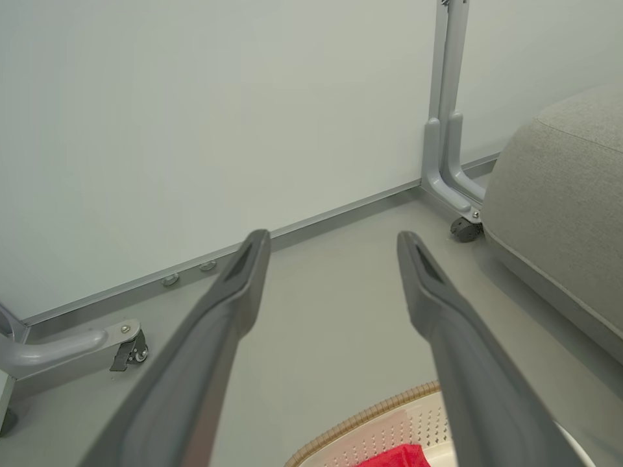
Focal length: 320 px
Point (69, 289): more than 9.6 in from the lens or not?
A: Yes B: No
Answer:
A
From point (189, 95), how far is point (280, 313)?
A: 10.4 in B: 25.7 in C: 6.6 in D: 16.4 in
Answer:
D
How much greater is the camera distance to point (441, 211) than to point (189, 95)?
A: 21.4 in B: 11.0 in
Answer:
B
Estimate the real-world distance between point (278, 66) and point (43, 419).
A: 17.7 in B: 27.7 in
Answer:
B
